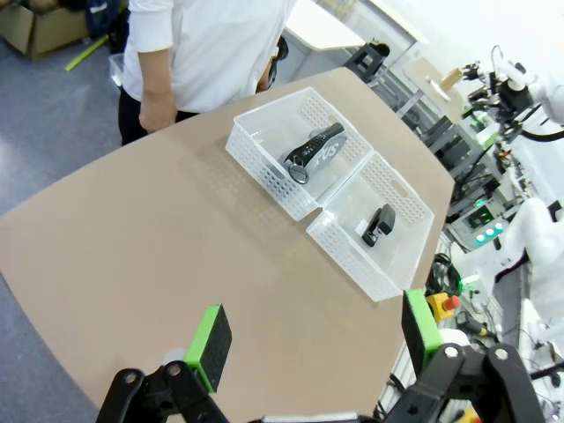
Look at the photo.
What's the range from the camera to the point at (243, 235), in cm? 50.6 centimeters
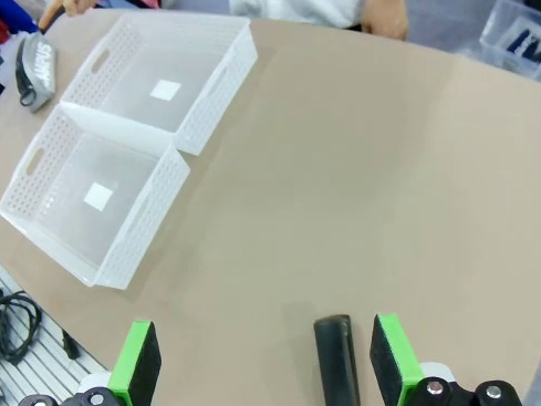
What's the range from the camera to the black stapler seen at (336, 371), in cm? 36.2 centimeters
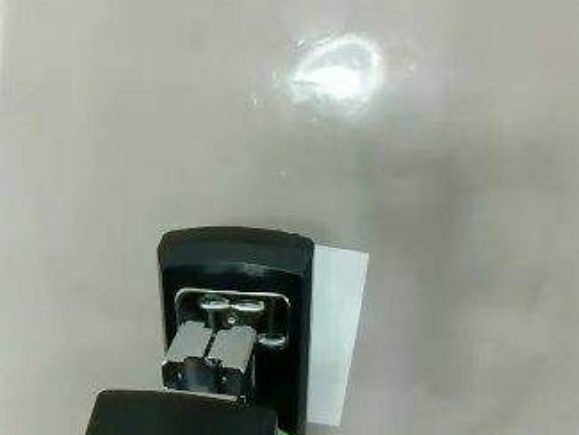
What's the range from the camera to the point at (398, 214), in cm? 16.3 centimeters
